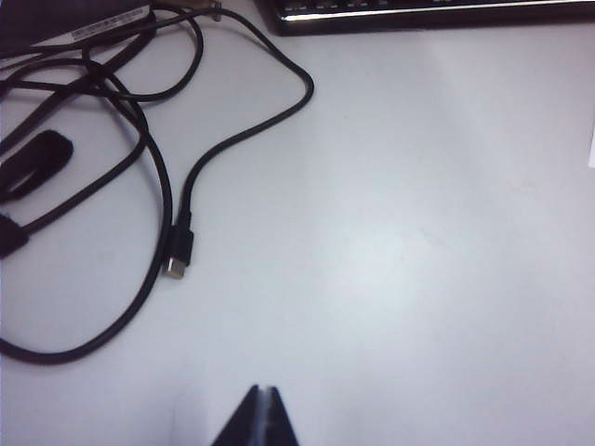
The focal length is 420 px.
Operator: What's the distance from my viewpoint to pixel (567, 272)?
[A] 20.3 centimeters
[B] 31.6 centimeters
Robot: [A]
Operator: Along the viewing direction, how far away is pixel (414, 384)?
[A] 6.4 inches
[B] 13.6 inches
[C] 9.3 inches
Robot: [A]
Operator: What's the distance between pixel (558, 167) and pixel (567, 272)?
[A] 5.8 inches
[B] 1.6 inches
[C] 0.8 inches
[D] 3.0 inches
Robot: [D]
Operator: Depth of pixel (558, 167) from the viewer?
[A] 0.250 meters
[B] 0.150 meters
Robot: [A]
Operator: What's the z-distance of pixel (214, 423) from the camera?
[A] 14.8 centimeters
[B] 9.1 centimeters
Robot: [A]
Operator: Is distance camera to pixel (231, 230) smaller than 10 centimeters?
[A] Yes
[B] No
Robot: [B]
